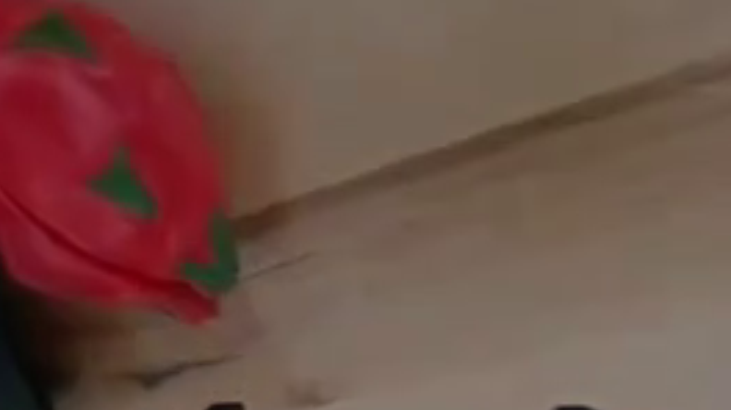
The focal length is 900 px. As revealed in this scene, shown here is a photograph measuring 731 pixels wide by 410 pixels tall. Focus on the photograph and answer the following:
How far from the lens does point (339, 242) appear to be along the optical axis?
7.46 inches

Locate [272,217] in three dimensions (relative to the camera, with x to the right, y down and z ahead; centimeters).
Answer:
(-2.0, 0.3, 19.1)

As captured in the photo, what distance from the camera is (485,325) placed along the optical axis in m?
0.19

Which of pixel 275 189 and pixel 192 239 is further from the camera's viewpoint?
pixel 275 189

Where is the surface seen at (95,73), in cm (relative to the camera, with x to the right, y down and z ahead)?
(-4.5, -2.2, 15.0)

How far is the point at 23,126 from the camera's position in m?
0.15

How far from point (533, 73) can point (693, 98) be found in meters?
0.03

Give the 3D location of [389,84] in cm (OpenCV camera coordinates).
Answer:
(0.4, -2.3, 18.1)

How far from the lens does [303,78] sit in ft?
0.60

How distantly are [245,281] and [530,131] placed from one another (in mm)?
68

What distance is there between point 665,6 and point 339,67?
0.202 feet

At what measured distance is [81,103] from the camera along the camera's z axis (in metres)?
0.15

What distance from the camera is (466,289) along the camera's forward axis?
0.19 meters

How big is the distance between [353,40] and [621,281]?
72mm

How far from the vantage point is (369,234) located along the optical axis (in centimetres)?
18.8

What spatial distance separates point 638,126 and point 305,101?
6.5cm

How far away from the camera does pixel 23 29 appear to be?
0.15 meters

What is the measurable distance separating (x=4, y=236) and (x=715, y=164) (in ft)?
0.43

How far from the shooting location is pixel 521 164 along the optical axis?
0.18 m

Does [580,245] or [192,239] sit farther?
[580,245]
